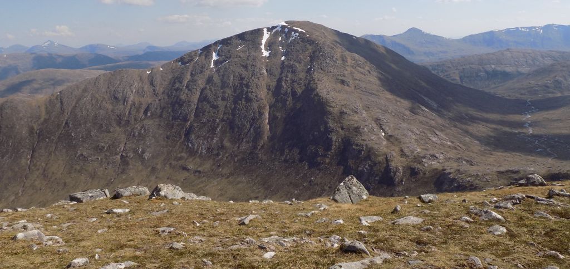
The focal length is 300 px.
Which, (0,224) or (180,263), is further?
(0,224)

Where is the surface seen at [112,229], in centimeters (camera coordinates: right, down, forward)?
(-1551, 852, 2694)

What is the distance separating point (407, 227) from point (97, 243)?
24.0m

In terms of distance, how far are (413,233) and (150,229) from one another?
71.7 feet

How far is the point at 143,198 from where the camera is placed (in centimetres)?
4134

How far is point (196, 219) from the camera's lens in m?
29.8

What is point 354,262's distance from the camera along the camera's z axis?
17.3m

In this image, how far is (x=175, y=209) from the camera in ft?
112

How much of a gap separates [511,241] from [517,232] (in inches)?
72.6

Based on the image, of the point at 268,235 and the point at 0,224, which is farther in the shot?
the point at 0,224

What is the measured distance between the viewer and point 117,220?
30078 millimetres

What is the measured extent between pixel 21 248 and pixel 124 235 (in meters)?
6.36

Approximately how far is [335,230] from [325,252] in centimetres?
543

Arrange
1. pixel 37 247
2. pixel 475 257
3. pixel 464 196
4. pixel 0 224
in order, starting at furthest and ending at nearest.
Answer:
pixel 464 196 → pixel 0 224 → pixel 37 247 → pixel 475 257

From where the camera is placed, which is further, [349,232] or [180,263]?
[349,232]

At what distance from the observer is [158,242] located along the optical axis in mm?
22562

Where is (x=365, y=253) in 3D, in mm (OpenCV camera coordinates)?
(5017, 7430, 18656)

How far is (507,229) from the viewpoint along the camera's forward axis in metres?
21.9

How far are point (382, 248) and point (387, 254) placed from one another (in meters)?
1.09

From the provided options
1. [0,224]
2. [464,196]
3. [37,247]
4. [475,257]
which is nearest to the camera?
[475,257]

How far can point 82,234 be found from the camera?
25.1 m

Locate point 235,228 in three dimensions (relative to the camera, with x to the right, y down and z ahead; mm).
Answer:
(-4408, 8324, 26469)

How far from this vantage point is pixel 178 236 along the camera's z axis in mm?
23844
